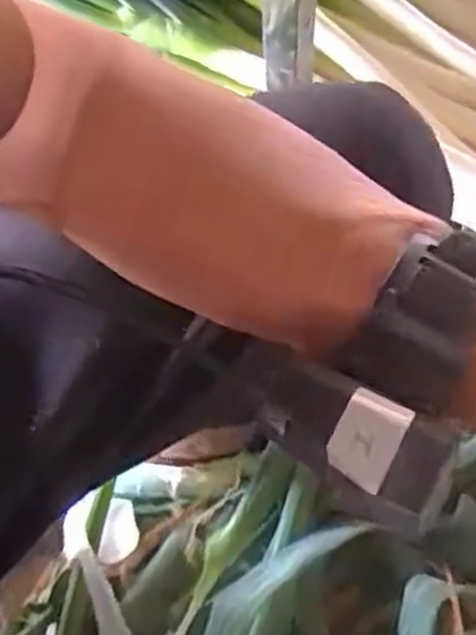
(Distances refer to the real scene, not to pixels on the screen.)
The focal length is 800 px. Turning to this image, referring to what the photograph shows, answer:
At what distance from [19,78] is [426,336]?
0.169 m

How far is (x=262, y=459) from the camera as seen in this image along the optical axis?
67.1 centimetres

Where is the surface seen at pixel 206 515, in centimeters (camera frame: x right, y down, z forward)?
(-2.2, 15.0, 66.3)

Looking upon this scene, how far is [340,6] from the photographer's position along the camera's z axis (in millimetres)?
616

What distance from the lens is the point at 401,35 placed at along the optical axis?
59.4 cm

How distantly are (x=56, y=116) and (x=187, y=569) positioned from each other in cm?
44.0

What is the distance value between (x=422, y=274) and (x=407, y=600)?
397 millimetres

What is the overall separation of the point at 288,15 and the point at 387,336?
0.816 ft

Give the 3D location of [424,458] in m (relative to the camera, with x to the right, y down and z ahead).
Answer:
(0.058, 0.042, 0.252)

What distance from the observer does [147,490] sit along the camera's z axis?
2.223 feet

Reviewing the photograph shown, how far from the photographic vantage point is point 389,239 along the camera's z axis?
0.274 metres

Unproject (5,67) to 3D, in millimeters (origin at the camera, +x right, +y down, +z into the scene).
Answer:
(-83, -89, 280)

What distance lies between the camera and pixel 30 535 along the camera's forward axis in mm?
399

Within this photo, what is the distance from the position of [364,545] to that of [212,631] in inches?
6.49

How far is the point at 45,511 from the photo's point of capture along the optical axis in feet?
1.304

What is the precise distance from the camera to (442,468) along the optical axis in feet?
0.820

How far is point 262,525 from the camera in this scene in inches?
26.00
